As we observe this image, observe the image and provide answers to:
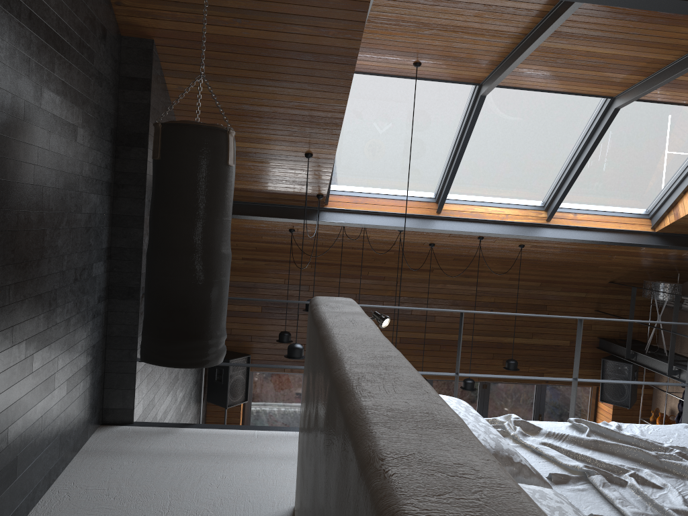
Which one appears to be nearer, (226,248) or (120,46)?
(226,248)

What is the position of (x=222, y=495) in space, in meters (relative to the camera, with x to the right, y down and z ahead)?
(-0.64, 1.27, 3.16)

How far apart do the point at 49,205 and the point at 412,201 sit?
4535 mm

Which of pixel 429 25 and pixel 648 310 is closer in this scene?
pixel 429 25

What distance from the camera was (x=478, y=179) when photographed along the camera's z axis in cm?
668

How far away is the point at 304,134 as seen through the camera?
5.12 metres

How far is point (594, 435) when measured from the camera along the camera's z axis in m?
2.63

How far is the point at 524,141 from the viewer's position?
6.23 metres

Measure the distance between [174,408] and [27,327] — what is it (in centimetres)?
339

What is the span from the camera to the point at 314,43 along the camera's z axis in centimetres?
399

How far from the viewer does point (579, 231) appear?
6970 millimetres

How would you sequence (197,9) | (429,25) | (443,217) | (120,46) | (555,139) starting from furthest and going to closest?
(443,217) > (555,139) > (429,25) > (120,46) > (197,9)

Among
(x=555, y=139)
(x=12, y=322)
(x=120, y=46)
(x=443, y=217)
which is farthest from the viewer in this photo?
(x=443, y=217)

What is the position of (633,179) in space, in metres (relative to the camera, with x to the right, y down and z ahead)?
(3.25, -0.87, 6.70)

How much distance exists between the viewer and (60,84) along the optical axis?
114 inches

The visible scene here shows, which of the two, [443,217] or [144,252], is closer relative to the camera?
[144,252]

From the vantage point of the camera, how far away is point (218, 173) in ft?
10.1

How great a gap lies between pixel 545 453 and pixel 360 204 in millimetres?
4633

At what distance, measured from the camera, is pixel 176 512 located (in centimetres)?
295

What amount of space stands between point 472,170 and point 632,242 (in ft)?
7.02

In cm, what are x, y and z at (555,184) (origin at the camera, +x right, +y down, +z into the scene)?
(238, -81, 669)

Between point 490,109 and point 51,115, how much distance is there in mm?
4258

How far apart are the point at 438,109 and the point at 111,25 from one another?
321 cm
